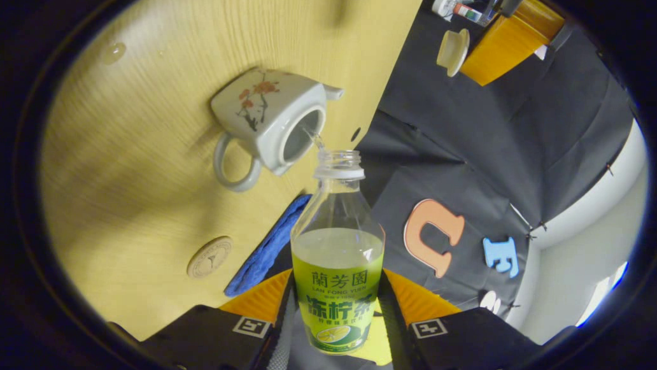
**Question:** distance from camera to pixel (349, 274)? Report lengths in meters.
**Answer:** 0.101 m.

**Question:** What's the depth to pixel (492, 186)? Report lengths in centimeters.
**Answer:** 95.5 cm.

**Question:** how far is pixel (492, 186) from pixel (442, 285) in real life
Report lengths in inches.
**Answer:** 30.3 in.

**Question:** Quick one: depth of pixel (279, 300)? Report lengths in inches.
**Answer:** 3.7 in.

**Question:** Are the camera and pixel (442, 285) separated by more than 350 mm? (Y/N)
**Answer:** Y.

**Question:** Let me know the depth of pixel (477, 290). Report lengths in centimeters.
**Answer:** 67.5 cm.

